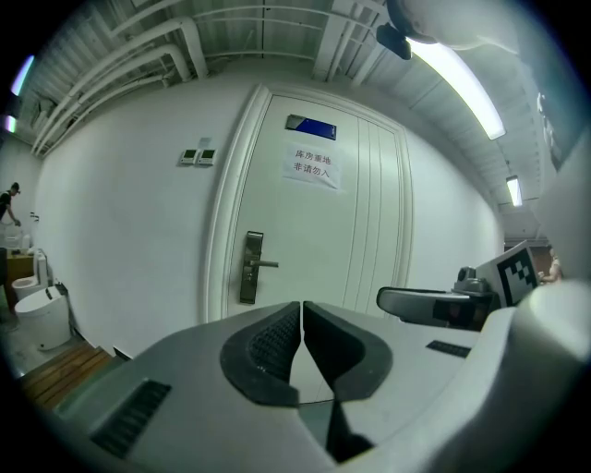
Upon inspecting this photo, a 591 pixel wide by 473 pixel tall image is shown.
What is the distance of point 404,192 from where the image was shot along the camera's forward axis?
2.388 ft

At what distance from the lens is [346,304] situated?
0.647 metres

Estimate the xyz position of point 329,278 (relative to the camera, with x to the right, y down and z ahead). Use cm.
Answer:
(15.2, 20.7, 64.1)

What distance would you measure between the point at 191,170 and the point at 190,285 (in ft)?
1.832

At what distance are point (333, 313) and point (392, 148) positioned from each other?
43.97 inches

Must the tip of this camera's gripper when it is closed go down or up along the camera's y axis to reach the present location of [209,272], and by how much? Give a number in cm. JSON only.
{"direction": "down", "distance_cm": 10.7}

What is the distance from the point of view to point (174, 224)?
0.540m

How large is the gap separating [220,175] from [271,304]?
0.651m

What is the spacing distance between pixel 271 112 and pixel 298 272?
0.891 metres

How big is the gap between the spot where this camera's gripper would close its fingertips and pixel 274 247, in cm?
51.3

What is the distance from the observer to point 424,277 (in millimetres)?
705

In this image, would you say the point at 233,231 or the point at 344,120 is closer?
the point at 233,231

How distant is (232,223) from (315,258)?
409 mm

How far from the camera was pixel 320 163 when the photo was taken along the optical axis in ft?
2.171

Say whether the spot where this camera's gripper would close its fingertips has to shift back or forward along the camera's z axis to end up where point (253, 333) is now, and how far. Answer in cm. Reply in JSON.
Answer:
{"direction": "back", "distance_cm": 5.1}

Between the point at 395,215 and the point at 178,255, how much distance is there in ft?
3.827

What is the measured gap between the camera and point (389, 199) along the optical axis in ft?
2.343

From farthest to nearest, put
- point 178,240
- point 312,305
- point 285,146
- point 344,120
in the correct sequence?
point 344,120
point 285,146
point 178,240
point 312,305

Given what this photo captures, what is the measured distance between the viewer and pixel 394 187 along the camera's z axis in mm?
726

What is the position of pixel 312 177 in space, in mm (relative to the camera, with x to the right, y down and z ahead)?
(75, -283, 652)

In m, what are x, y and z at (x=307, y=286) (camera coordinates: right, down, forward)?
(0.045, 0.240, 0.624)

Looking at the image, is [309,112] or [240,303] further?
[309,112]

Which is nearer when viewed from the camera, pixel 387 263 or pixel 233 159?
pixel 233 159

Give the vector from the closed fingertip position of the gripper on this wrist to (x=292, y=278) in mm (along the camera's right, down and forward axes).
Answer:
(-31, 143, 506)

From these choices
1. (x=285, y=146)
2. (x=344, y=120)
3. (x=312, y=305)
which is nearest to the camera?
(x=312, y=305)

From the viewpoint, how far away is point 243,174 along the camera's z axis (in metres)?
0.602

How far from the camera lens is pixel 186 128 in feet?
1.828
